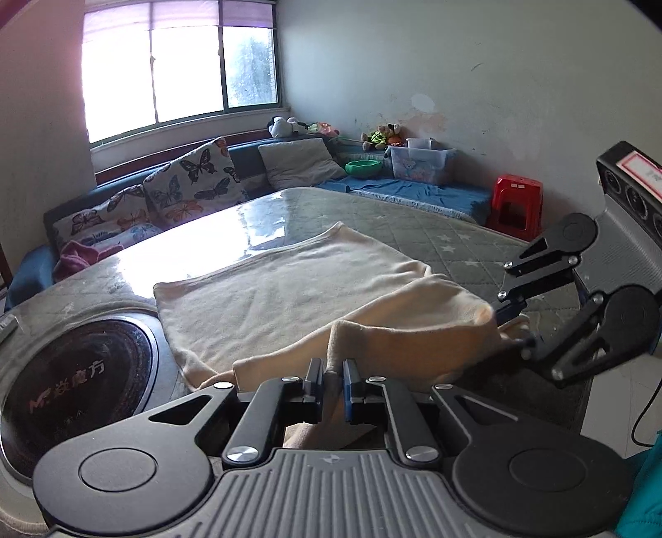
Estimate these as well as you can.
How far back from the lens is the spot at pixel <452, 74>?
(A) 1.7 metres (B) 0.9 metres

(A) 1.7 metres

Tell me which of the spot at pixel <343, 278> and the spot at pixel <255, 163> sits nearer to the lens.
(A) the spot at pixel <255, 163> (B) the spot at pixel <343, 278>

(B) the spot at pixel <343, 278>

dist the spot at pixel <491, 358> to the spot at pixel <552, 175>?
(A) 3.0 metres (B) 2.1 metres

(B) 2.1 metres

